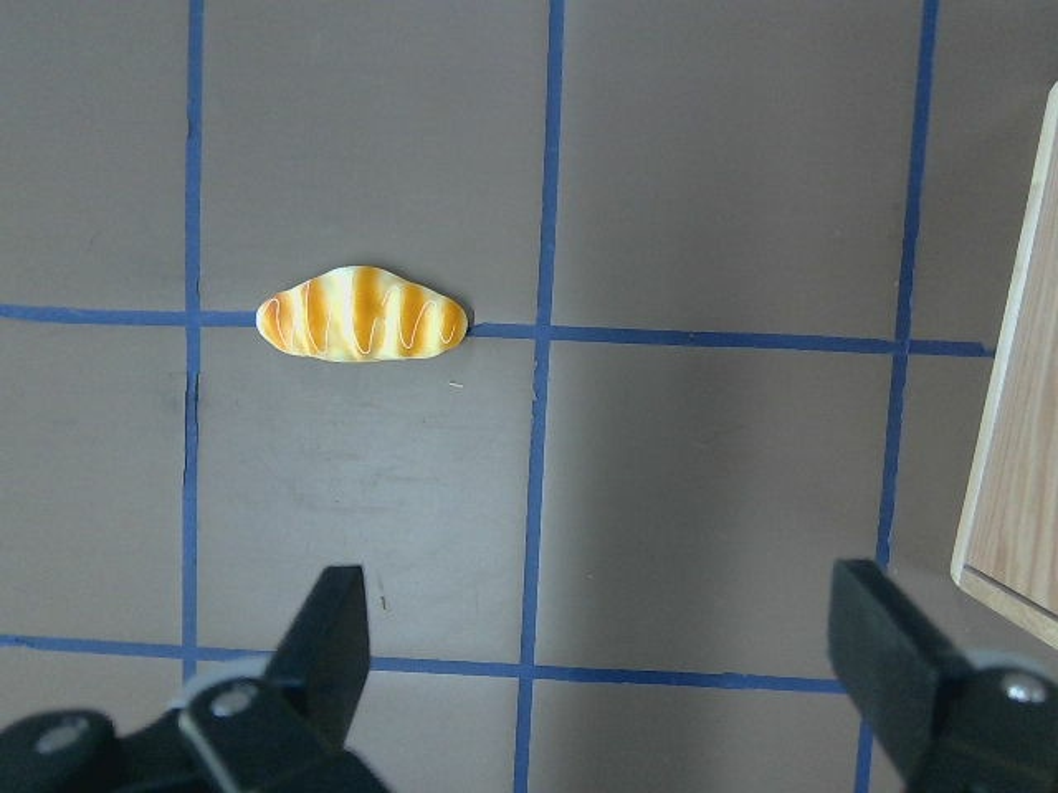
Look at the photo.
Any idea how wide the toy bread roll is? Roughly is fine. 2 inches
In this picture, how far from the camera is the toy bread roll? Roughly is fine. 18 inches
Whats the length of the toy bread roll
Roughly is fine. 5 inches
